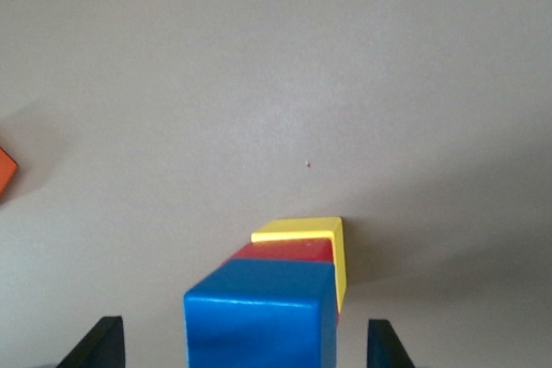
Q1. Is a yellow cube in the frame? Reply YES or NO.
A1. YES

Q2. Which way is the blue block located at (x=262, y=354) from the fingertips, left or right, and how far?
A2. About 5 millimetres to the right, I think.

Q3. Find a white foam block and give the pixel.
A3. I can't find the white foam block in this picture.

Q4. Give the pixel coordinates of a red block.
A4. (x=286, y=251)

